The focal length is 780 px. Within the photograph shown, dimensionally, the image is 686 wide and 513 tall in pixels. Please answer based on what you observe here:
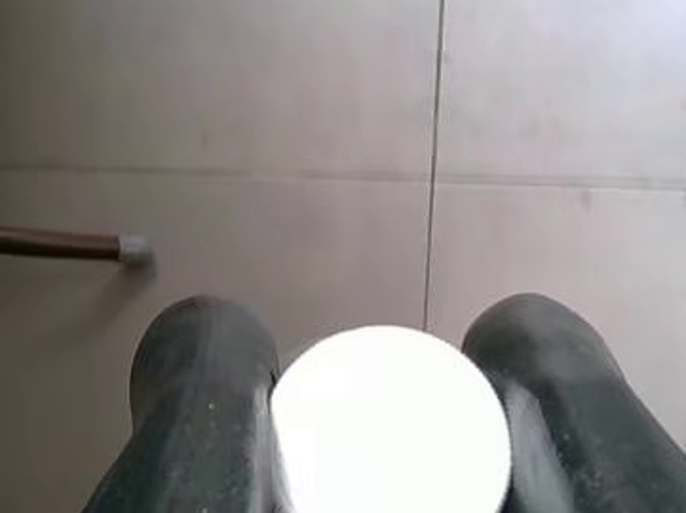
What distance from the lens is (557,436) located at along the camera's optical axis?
7.0 centimetres

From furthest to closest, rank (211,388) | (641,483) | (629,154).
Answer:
1. (629,154)
2. (211,388)
3. (641,483)

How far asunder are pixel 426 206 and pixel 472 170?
0.046 meters

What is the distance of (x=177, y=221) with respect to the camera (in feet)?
2.255

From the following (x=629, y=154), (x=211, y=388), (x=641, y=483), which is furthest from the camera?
(x=629, y=154)

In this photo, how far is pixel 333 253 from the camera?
0.658 m

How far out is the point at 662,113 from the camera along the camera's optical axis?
595 millimetres

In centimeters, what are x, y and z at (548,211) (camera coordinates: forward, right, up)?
(61.7, 16.3, 3.4)

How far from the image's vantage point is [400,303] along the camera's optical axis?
649 mm

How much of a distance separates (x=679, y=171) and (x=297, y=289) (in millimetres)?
318

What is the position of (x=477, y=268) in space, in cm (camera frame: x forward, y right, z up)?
(63.2, 11.1, -1.1)

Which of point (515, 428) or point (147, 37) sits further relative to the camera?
point (147, 37)

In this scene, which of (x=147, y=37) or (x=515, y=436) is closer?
(x=515, y=436)

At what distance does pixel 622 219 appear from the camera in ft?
1.987

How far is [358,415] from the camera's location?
0.082m

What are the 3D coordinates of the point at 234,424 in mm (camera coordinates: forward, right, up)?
(74, -10, -17)

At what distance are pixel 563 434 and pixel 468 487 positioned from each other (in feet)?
0.060

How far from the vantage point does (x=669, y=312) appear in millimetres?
602

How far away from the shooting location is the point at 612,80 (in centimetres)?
60.0

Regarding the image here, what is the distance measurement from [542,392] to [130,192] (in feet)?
2.154

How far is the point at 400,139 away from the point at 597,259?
18.4 cm

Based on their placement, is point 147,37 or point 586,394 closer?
point 586,394

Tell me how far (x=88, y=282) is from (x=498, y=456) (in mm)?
687
